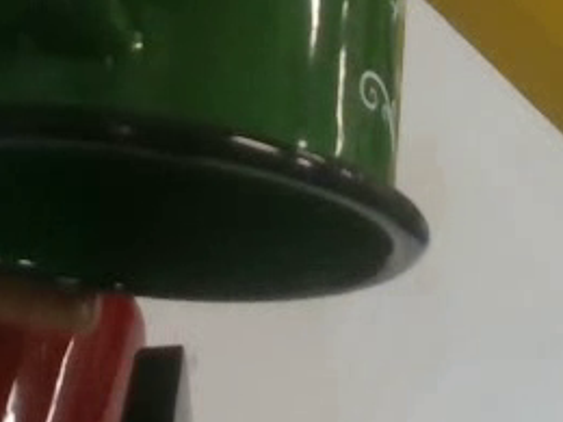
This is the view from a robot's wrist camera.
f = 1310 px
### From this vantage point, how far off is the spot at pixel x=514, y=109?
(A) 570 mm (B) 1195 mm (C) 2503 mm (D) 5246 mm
A

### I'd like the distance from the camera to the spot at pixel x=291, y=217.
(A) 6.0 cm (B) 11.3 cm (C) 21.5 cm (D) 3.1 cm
C

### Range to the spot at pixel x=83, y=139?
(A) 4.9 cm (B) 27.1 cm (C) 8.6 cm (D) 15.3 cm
D

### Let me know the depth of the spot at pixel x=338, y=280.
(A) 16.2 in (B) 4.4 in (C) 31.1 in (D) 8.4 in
D

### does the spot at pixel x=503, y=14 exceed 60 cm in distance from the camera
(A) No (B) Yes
B

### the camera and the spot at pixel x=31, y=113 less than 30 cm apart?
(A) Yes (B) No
A

